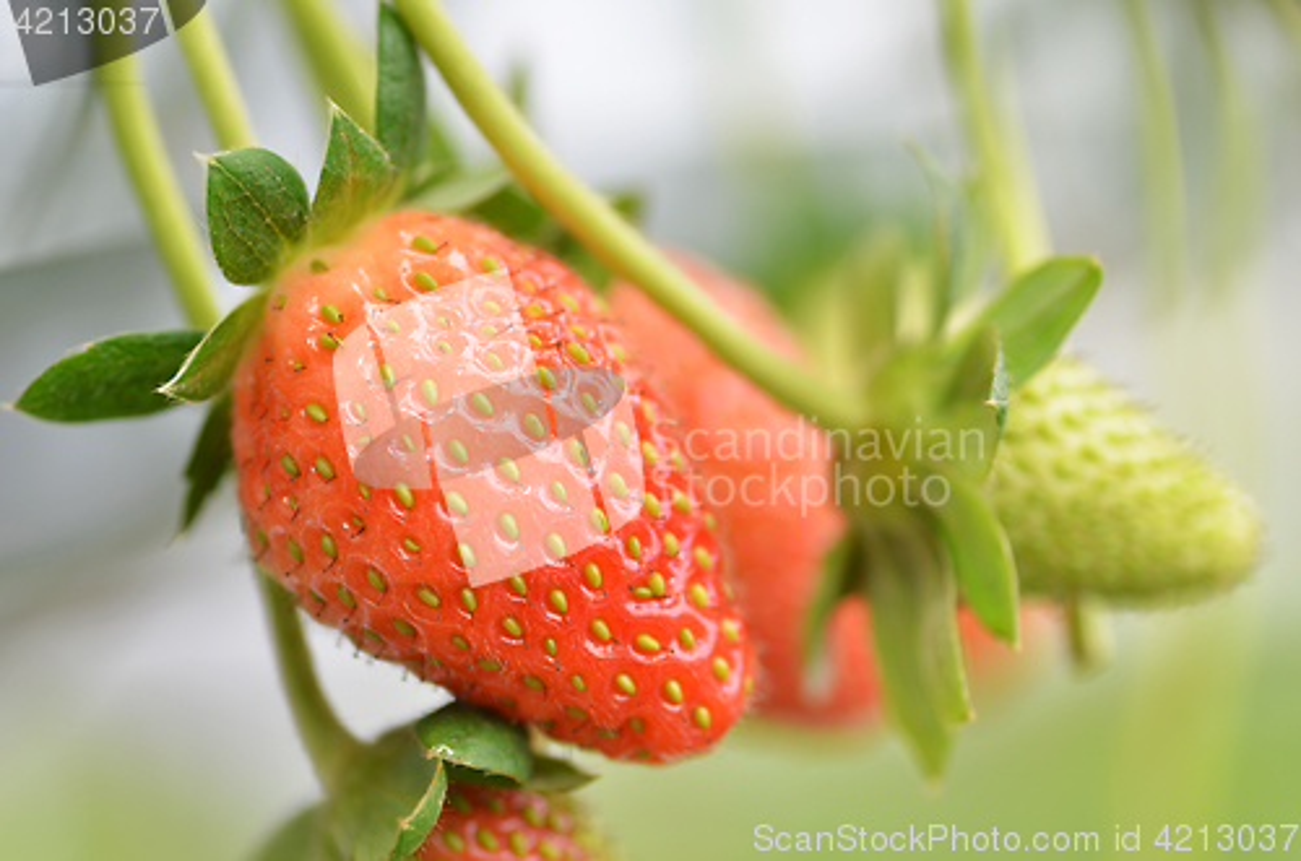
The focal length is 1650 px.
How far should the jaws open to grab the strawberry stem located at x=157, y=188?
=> Around 0.3 cm, I'd say.
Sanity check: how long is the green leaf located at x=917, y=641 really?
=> Somewhere around 1.8 cm.
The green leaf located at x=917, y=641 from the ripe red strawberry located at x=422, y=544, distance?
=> That's roughly 4.4 cm.
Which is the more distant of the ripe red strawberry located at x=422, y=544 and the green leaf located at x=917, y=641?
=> The green leaf is more distant.
